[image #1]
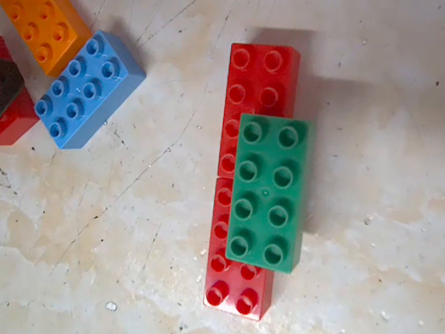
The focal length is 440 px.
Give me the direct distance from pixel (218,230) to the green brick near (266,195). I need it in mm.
40 mm

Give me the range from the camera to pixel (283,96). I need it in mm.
217 mm

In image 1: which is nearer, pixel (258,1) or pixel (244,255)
Pixel (244,255)

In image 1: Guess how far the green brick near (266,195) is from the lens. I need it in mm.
203 mm

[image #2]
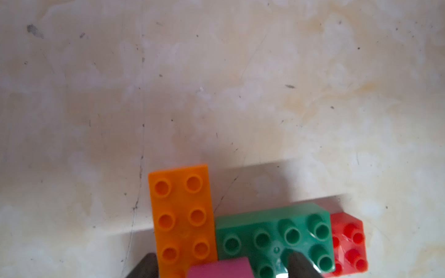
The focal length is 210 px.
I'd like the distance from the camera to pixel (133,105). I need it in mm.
145 mm

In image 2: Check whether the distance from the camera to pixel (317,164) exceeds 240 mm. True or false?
False

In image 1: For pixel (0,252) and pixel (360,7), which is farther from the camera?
Pixel (0,252)

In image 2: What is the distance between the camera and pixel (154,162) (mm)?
145 mm

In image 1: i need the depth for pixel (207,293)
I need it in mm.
232 mm

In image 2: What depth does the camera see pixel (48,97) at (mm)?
142 mm

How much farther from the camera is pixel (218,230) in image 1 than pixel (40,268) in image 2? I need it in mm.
92 mm

